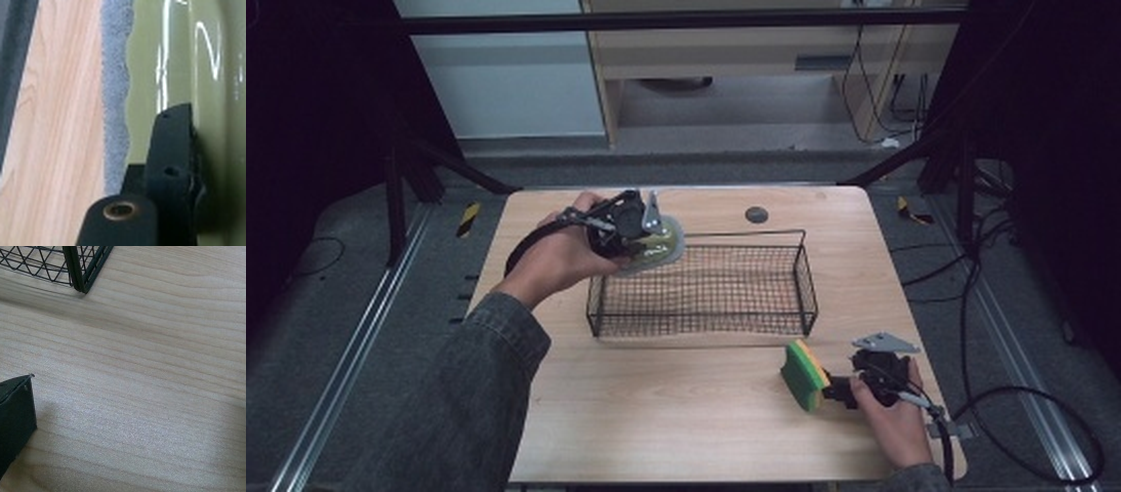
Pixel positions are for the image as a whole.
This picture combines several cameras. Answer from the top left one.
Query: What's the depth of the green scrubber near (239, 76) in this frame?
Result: The depth is 8.9 centimeters.
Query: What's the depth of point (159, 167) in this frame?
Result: The depth is 7.9 centimeters.
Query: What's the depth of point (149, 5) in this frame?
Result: The depth is 10.9 centimeters.
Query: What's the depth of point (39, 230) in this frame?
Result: The depth is 42.1 centimeters.
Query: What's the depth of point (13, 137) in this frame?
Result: The depth is 44.8 centimeters.
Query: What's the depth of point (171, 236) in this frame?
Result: The depth is 7.8 centimeters.
